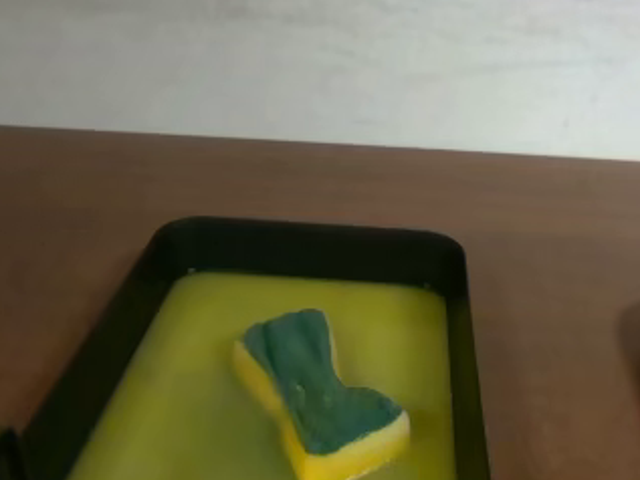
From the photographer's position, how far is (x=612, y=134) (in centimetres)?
59.0

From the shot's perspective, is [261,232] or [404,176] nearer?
[261,232]

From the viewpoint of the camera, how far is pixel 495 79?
58.0 cm

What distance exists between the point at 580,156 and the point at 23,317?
19.18 inches

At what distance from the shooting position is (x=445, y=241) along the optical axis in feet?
1.297

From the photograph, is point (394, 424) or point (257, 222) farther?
point (257, 222)

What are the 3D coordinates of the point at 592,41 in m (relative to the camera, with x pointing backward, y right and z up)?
(-0.551, 0.236, 0.172)

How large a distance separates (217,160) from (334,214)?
0.483ft

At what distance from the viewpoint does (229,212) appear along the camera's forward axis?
1.689ft

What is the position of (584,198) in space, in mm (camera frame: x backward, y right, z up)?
(-535, 221, 35)

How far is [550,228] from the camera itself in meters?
0.493

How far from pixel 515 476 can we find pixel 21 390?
0.254 metres

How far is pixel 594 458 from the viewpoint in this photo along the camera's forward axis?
0.308 metres

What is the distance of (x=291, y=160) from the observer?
0.601 metres

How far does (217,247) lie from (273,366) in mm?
125

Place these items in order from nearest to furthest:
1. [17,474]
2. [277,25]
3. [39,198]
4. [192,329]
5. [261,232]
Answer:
1. [17,474]
2. [192,329]
3. [261,232]
4. [39,198]
5. [277,25]

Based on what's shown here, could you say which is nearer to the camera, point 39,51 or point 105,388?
point 105,388

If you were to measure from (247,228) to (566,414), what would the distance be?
0.715 ft

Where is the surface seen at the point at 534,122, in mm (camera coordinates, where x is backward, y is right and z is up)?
(-595, 199, 110)

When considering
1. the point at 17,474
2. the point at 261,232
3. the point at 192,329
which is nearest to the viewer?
the point at 17,474

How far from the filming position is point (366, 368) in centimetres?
35.7

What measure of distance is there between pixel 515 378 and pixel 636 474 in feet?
0.254

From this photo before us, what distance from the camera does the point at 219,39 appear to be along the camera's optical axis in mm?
597
